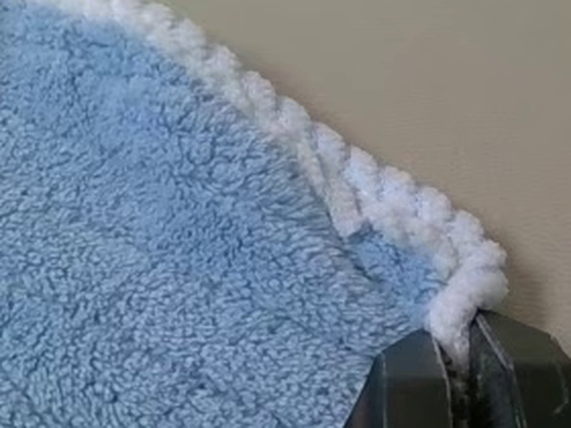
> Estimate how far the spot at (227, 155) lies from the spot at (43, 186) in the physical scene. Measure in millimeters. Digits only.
27
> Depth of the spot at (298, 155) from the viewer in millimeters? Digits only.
109
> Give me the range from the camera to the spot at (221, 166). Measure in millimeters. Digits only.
109
